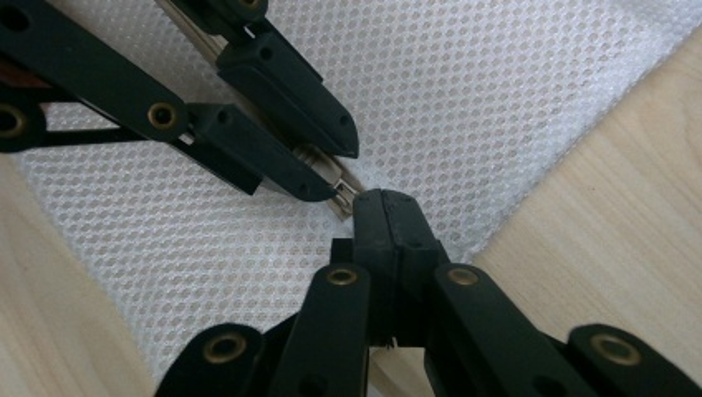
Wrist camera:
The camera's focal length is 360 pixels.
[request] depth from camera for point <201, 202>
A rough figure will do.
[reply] roughly 12 cm
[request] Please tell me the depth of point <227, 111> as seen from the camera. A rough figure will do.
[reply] roughly 7 cm
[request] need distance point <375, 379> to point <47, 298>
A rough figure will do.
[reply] roughly 11 cm
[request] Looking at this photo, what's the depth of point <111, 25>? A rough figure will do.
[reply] roughly 13 cm
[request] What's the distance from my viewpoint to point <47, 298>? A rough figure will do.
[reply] roughly 12 cm
